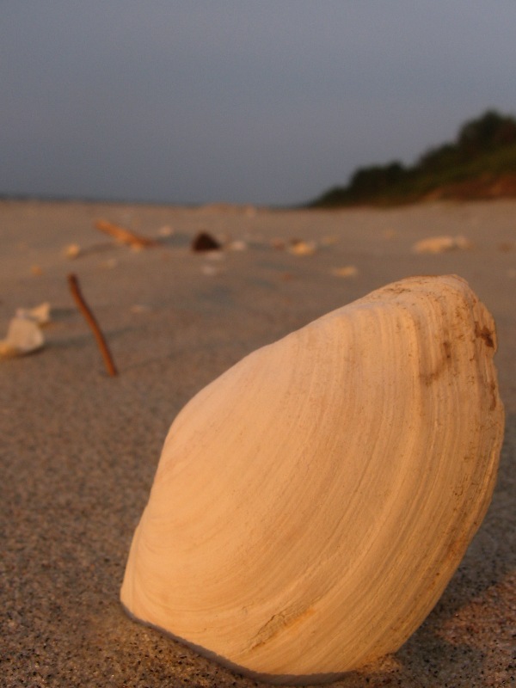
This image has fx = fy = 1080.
measured depth of the driftwood stick at 92,323 ... 59.1cm
